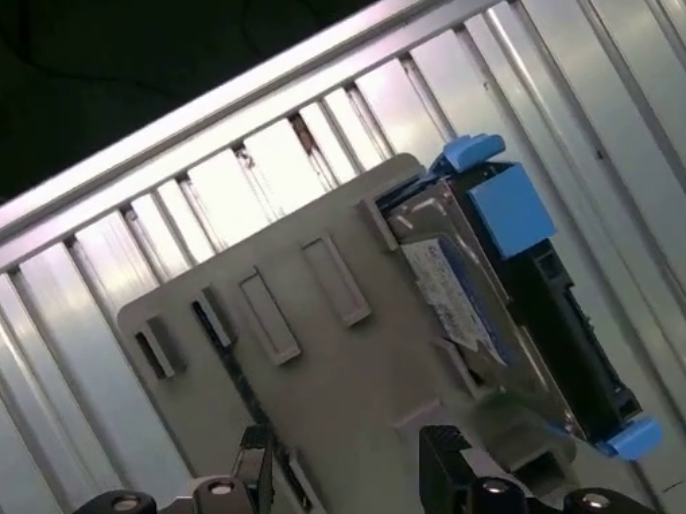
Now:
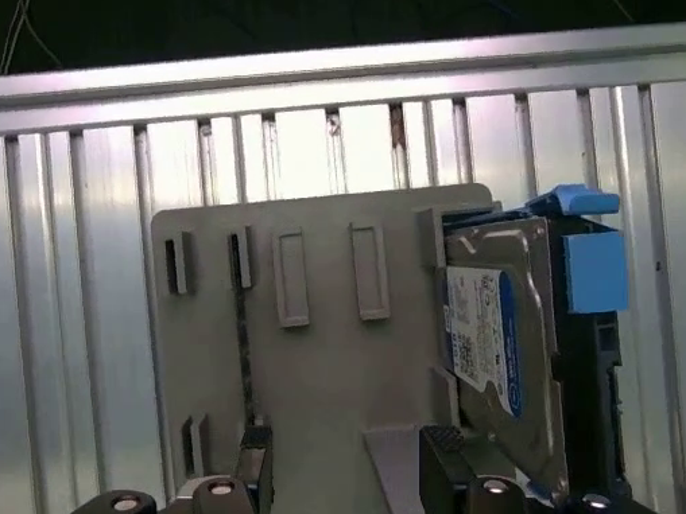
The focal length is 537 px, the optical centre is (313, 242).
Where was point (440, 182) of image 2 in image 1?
[365, 167]
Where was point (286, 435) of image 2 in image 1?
[326, 461]
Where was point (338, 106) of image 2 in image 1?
[242, 140]
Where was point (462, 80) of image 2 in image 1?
[346, 64]
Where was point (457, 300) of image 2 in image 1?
[422, 274]
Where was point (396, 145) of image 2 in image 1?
[311, 151]
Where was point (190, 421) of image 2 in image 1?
hidden
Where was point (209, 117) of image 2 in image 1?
[129, 202]
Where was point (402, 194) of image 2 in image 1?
[332, 195]
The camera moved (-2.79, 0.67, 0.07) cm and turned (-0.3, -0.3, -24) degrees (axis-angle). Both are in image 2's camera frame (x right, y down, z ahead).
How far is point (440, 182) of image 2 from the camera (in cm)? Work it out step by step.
In image 1: (365, 167)
Lens distortion: small
Corrected for the turn = (365, 167) rotated by (0.3, 0.3, 24) degrees = (394, 192)
Shift in x = 394 - 440 = -46 px
Pixels from centre = 394 - 313 = 81 px
Depth = (focal length × move right - pixels from centre × move ahead) / shift = (537 × (-2.79) - 81 × 0.07) / (-46) = (-1498.23 - 5.67) / (-46) = -1503.9 / (-46) = 32.7 cm
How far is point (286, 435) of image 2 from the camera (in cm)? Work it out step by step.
In image 1: (326, 461)
Lens distortion: small
Corrected for the turn = (326, 461) rotated by (0.3, 0.3, 24) degrees = (239, 445)
Shift in x = 239 - 286 = -47 px
Pixels from centre = 239 - 313 = -74 px
Depth = (focal length × move right - pixels from centre × move ahead) / shift = (537 × (-2.79) - (-74) × 0.07) / (-47) = (-1498.23 - (-5.18)) / (-47) = -1493.05 / (-47) = 31.8 cm
